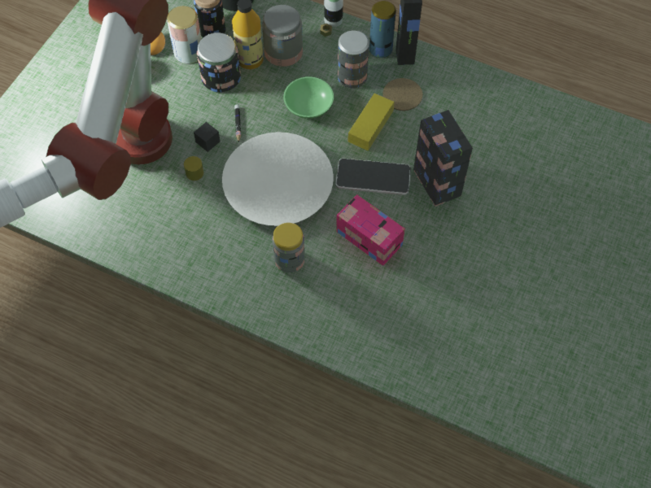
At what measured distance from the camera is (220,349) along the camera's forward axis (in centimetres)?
246.0

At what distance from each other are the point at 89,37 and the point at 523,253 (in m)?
1.09

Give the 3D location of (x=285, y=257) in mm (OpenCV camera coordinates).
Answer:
(-77, 26, 1830)

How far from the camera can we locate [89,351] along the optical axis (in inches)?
96.70

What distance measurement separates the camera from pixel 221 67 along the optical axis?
80.00 inches

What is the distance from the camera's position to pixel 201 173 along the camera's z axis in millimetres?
1987

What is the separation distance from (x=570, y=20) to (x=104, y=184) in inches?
74.02

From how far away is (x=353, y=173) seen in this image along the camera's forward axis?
1995mm

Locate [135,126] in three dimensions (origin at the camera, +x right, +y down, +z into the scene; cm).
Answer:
(-37.8, -23.4, 189.7)

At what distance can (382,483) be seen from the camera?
229.2cm

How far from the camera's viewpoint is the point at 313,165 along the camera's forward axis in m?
2.00

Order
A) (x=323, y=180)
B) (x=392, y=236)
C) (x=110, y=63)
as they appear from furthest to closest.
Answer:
(x=323, y=180)
(x=392, y=236)
(x=110, y=63)

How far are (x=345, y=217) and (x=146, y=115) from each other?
445 millimetres

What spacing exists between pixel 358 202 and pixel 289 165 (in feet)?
0.67

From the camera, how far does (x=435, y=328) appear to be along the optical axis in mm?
1832

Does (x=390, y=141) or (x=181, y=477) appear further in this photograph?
(x=181, y=477)

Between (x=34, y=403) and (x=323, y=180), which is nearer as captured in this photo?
(x=323, y=180)

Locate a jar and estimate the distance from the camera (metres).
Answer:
(219, 63), 2.021 metres
